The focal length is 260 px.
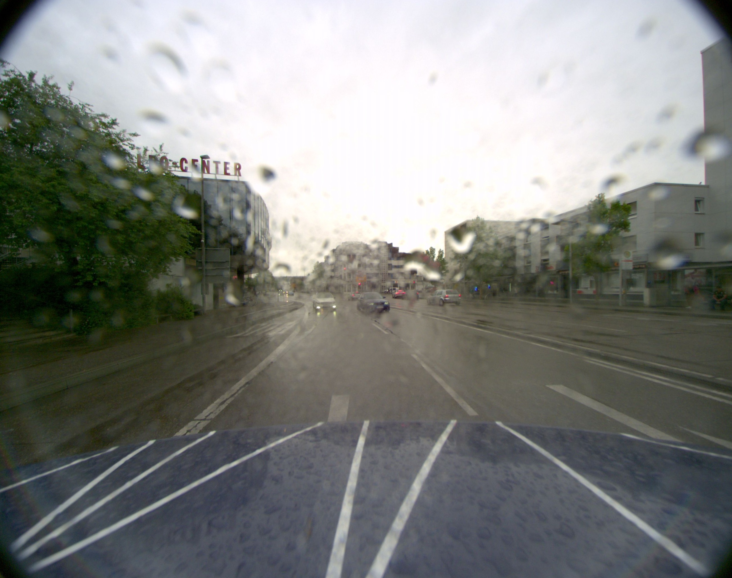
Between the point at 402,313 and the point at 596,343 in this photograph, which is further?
the point at 402,313

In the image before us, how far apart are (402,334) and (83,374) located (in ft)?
27.4

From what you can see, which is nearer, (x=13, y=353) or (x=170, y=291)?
(x=13, y=353)

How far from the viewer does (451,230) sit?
185 feet

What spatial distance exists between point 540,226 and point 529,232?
206 cm

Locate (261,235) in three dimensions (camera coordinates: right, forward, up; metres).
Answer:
(-11.33, 27.53, 6.04)

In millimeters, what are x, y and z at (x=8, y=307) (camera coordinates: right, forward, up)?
(-12923, 9241, -570)

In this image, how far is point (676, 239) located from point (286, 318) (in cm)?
3002

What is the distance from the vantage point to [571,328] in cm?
986

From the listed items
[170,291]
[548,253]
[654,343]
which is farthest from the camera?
[548,253]

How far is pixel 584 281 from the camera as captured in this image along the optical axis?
84.7 ft

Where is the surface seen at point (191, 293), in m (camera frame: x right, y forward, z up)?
(-13.95, 20.42, -0.14)

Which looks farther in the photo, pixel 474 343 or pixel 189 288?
pixel 189 288

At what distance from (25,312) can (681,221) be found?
38878 millimetres

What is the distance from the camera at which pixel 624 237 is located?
21.9 m

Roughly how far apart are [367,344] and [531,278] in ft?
113

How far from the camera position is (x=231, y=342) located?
30.4 feet

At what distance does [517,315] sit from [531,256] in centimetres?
2316

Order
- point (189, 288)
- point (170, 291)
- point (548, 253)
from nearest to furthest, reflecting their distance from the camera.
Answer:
1. point (170, 291)
2. point (189, 288)
3. point (548, 253)

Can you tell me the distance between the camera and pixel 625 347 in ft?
22.1

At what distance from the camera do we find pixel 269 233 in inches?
1194

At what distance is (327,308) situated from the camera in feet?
70.7

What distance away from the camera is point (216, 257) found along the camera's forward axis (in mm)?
20862
